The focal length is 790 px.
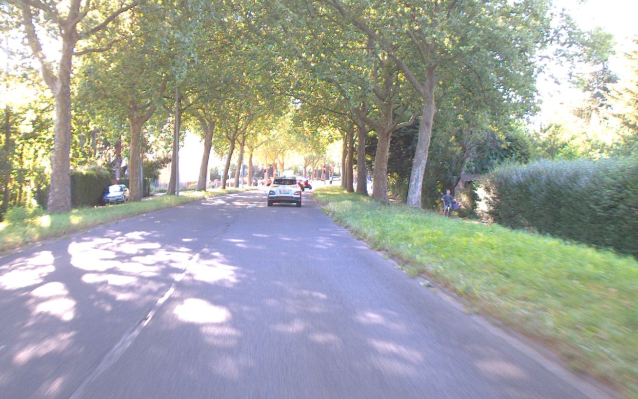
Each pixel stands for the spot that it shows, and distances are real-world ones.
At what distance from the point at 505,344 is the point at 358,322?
1.58 meters

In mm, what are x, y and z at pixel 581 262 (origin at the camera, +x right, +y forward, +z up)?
(4021, 12404, -914)

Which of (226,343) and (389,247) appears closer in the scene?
(226,343)

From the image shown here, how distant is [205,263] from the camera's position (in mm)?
13772

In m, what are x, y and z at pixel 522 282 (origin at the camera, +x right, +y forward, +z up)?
(2.64, 10.47, -1.03)

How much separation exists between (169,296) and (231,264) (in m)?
3.87

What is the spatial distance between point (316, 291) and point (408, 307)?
5.00 feet

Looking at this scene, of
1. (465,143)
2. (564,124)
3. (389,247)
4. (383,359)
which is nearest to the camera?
(383,359)

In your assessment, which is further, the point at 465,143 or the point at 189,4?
the point at 465,143

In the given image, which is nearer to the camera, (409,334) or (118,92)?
(409,334)

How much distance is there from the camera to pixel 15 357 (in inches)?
256

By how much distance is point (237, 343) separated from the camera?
7229mm

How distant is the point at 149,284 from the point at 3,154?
27.9 meters

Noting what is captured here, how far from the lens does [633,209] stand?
76.8ft

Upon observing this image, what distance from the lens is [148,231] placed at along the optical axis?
21260 millimetres

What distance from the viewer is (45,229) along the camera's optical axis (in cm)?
1873

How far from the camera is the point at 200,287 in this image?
11004 millimetres

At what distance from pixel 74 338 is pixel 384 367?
2942mm

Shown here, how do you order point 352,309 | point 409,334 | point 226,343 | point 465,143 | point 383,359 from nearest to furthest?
point 383,359 < point 226,343 < point 409,334 < point 352,309 < point 465,143

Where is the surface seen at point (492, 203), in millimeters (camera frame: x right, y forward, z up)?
(8138, 37521, -160)

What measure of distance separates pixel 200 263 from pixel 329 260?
98.4 inches

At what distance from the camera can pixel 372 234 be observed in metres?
19.8

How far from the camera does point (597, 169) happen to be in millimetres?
27062
